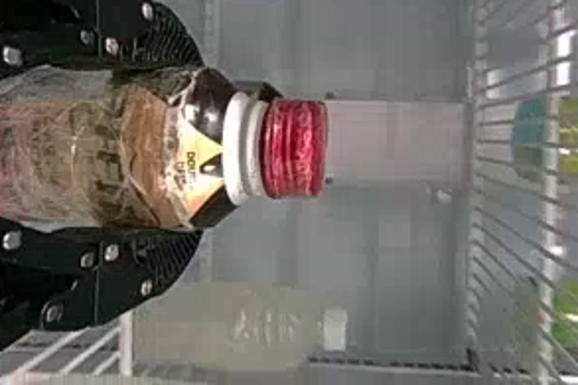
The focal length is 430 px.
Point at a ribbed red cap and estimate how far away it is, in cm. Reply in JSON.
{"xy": [294, 141], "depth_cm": 16.1}
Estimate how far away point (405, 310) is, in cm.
45.8
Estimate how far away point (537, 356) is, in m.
0.275
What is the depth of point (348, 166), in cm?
45.4
